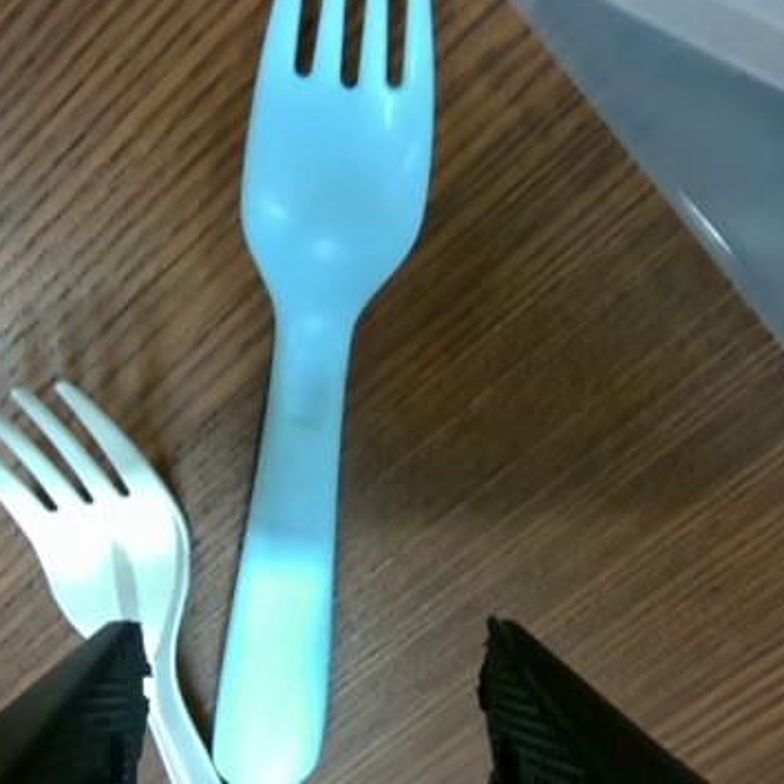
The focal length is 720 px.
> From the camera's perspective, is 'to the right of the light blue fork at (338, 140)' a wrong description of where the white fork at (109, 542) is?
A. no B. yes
B
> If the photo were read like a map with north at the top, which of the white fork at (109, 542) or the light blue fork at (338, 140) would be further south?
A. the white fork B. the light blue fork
A
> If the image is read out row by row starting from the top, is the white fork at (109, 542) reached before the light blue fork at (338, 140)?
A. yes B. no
B
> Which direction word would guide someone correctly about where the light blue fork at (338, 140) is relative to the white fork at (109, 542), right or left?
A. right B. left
A
